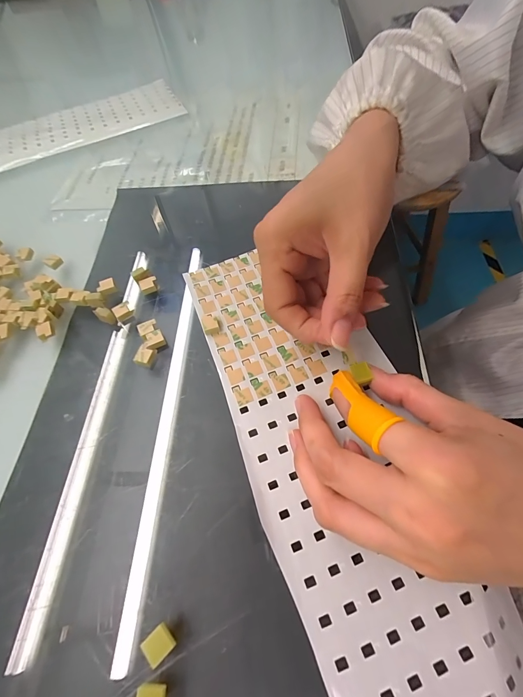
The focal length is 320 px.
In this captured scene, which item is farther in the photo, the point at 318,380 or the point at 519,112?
the point at 519,112

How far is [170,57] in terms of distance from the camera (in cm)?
70.5

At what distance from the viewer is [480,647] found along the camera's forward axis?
13.0cm

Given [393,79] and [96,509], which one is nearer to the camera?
[393,79]

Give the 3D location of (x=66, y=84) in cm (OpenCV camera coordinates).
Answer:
(-41.4, -56.3, 68.9)

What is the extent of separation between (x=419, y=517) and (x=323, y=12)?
963 millimetres

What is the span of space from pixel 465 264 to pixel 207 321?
53.16 inches

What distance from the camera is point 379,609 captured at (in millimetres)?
138

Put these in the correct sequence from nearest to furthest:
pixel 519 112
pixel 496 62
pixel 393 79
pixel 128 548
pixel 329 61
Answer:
pixel 393 79, pixel 496 62, pixel 519 112, pixel 329 61, pixel 128 548

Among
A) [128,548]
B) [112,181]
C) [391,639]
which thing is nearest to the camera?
[391,639]

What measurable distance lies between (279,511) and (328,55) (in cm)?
101.5

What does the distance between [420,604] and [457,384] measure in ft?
0.854

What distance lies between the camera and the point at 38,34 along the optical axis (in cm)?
59.5

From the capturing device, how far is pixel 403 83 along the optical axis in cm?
18.7

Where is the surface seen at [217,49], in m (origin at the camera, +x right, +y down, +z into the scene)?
(-0.097, -0.655, 0.708)

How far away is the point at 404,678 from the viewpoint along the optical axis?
12.7 centimetres

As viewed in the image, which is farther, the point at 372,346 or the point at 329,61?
the point at 329,61

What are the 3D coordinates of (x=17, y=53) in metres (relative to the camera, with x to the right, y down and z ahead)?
(-0.464, -0.562, 0.617)

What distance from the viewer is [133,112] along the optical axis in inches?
14.47

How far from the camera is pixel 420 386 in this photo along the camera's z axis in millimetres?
165

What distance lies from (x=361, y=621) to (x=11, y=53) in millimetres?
973

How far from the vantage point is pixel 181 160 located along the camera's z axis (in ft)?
1.070

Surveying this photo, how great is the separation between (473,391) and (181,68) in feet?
2.923
